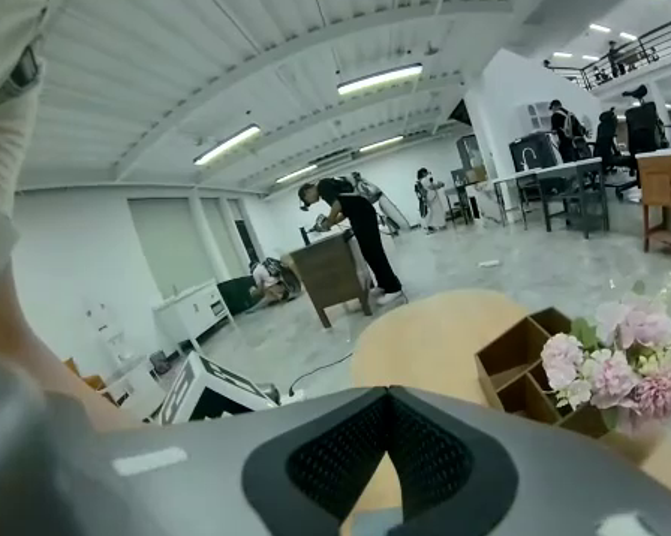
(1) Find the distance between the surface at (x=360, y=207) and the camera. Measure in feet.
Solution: 6 feet.
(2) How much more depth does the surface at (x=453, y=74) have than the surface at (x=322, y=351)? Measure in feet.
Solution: 4 feet.
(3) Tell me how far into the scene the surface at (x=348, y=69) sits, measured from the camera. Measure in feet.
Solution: 8 feet.
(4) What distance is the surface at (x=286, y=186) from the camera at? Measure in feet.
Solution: 17 feet.
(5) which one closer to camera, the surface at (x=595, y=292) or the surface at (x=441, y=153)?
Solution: The surface at (x=595, y=292).
